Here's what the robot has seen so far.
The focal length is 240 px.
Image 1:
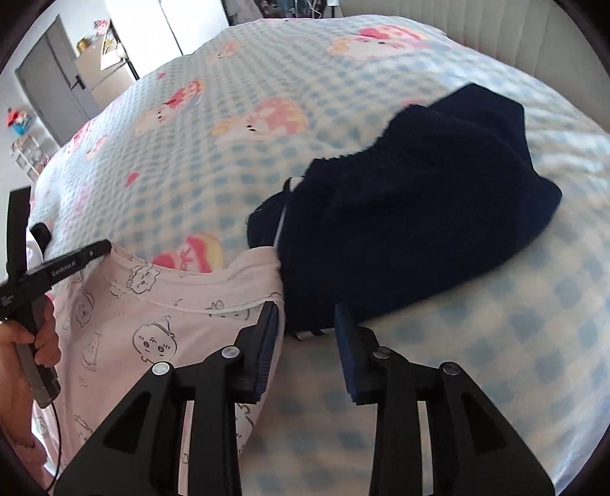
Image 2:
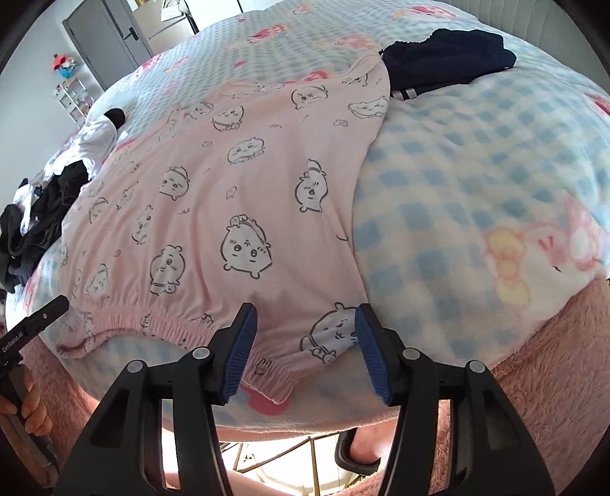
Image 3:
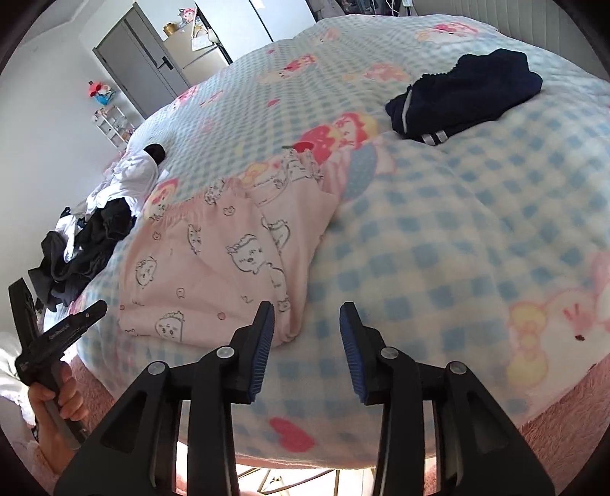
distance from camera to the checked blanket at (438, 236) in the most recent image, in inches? 5.4 inches
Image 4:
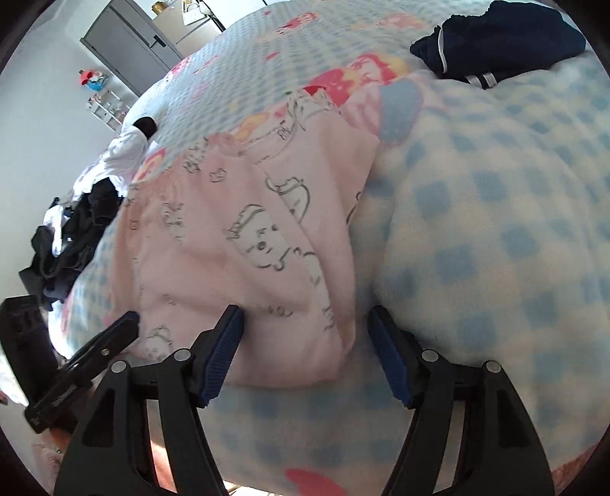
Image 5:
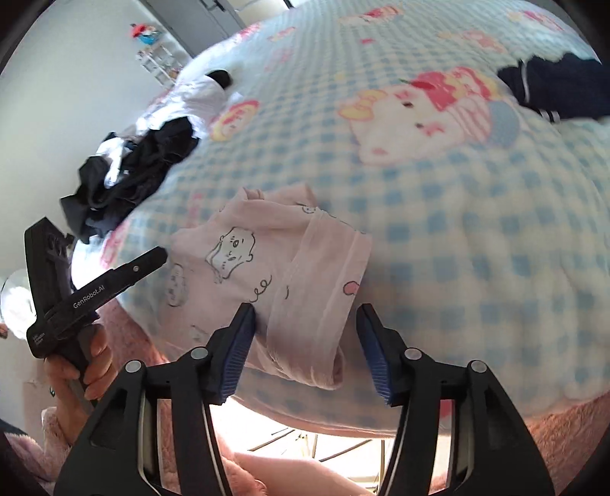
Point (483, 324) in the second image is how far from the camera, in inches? 3.8 inches
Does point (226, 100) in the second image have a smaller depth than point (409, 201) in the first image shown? no
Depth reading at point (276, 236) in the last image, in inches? 5.5 inches
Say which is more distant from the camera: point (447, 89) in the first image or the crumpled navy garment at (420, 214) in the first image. point (447, 89) in the first image
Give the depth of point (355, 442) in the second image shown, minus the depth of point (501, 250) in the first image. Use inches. 7.5 inches
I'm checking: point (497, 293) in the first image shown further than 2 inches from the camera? yes
